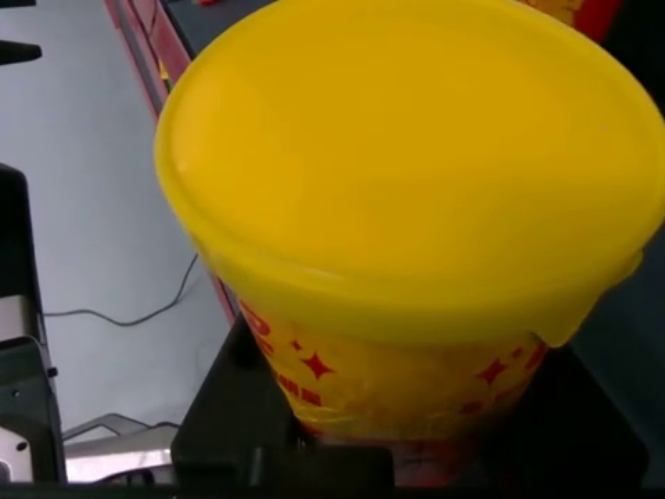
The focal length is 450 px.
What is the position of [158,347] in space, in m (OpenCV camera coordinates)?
(-0.441, 0.248, 1.157)

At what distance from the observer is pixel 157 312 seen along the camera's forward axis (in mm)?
1204

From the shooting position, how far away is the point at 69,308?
1202 mm

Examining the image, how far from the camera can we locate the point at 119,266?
1272 mm

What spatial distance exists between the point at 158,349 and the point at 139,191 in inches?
21.07

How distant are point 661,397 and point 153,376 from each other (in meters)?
1.092

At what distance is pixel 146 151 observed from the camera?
152.3 cm

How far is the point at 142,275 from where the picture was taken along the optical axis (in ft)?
4.133

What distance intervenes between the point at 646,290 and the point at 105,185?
58.28 inches

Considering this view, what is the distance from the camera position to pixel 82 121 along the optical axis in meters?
1.589

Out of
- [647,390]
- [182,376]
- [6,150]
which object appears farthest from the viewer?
[6,150]

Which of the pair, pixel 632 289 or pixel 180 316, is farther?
pixel 180 316

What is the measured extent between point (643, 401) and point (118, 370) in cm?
114.0

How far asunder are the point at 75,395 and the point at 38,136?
0.945 meters

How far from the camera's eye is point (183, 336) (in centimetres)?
117.5

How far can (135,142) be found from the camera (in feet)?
5.049

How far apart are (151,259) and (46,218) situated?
36.9 cm

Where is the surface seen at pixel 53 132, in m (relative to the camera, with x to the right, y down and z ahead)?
(-0.955, -0.401, 1.558)

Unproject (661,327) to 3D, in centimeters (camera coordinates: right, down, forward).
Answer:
(20.8, 5.0, 27.9)

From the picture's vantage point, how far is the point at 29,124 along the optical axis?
157.6 cm

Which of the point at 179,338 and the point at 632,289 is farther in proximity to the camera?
the point at 179,338

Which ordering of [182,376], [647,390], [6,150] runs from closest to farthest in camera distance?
[647,390], [182,376], [6,150]

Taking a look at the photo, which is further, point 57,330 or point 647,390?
point 57,330
